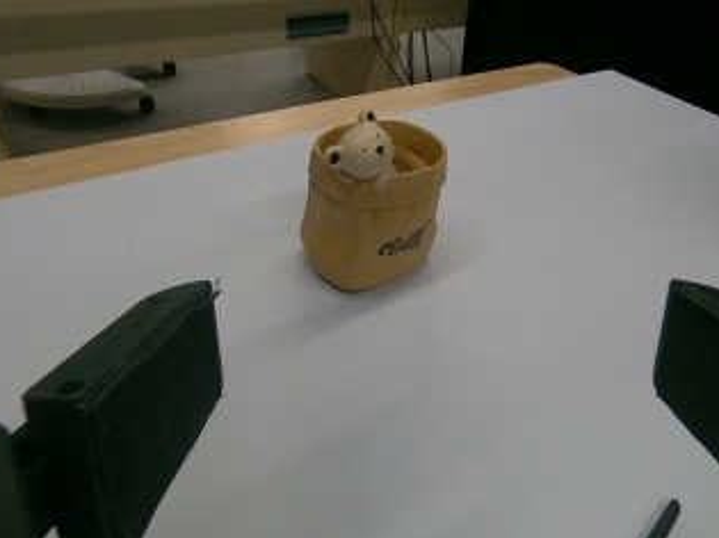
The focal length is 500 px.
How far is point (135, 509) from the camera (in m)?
0.067
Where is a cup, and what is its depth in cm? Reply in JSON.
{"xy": [373, 208], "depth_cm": 26.0}
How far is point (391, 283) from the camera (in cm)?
30.7
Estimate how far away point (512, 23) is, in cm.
148.9
